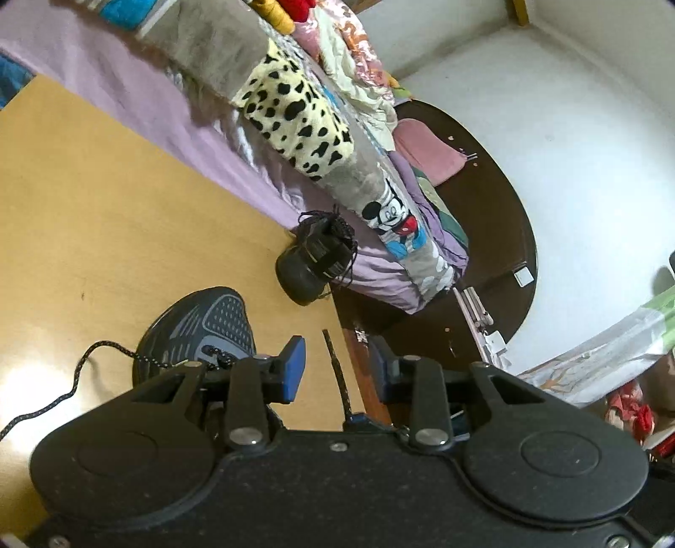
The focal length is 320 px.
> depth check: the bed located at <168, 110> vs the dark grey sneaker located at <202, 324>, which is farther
the bed
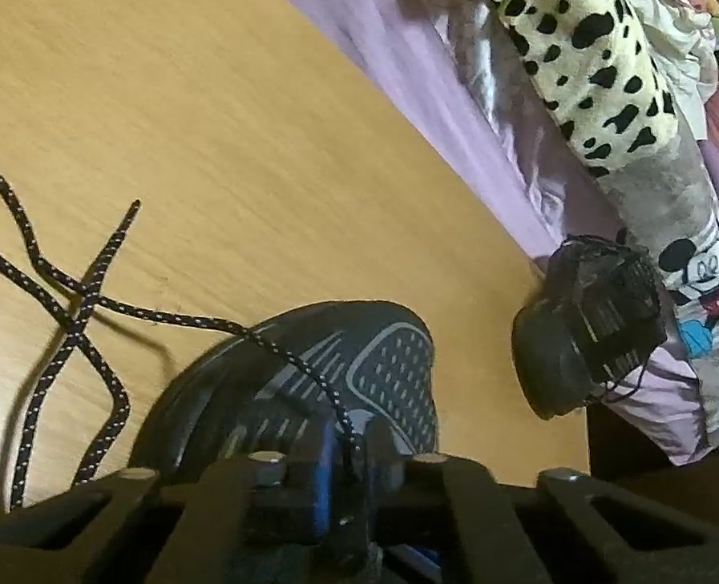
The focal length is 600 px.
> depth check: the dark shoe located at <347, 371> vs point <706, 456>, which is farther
point <706, 456>
